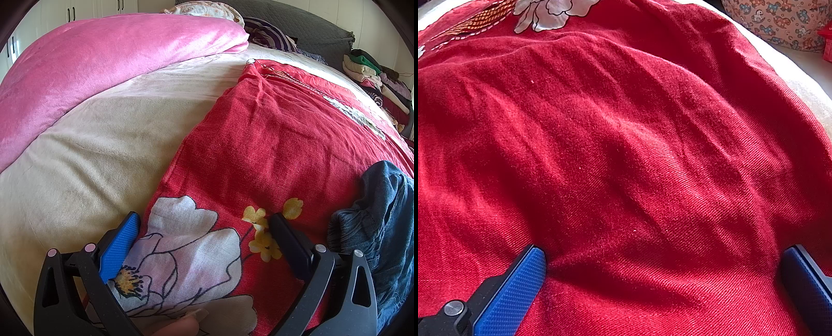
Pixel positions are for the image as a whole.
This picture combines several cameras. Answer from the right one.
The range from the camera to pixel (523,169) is 4.5 inches.
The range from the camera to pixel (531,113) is 5.2 inches.
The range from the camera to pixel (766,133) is 4.2 inches.
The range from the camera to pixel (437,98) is 6.3 inches.
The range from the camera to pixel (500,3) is 10.2 inches.
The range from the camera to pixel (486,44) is 7.9 inches.
